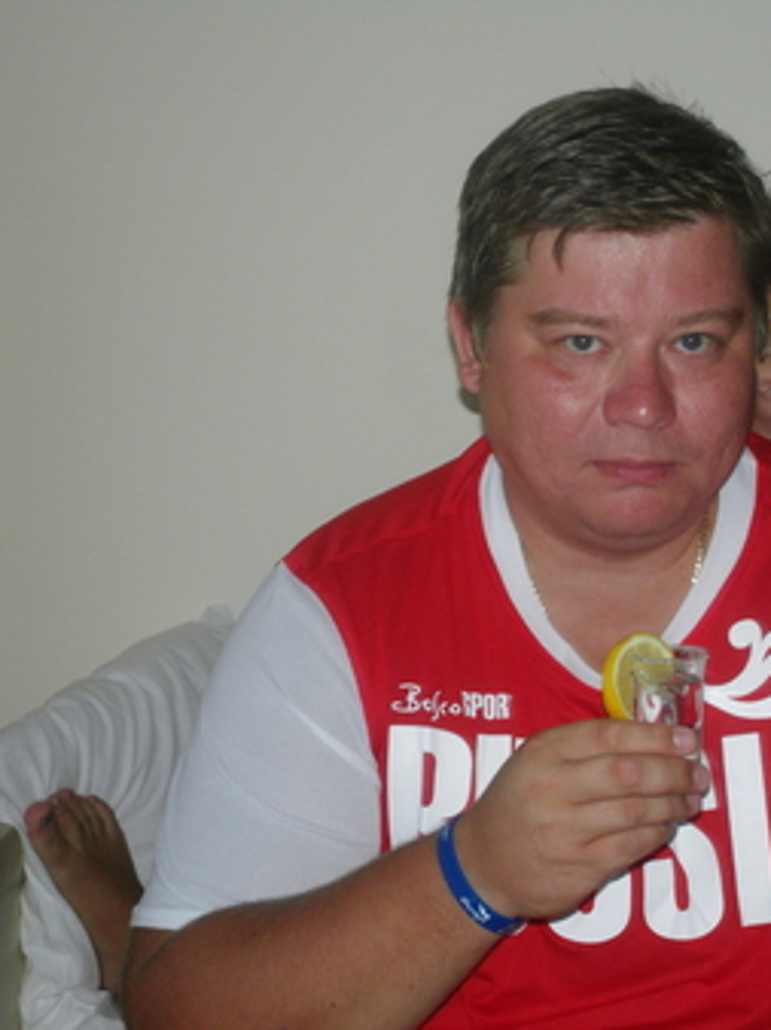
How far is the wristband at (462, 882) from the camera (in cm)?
173.0
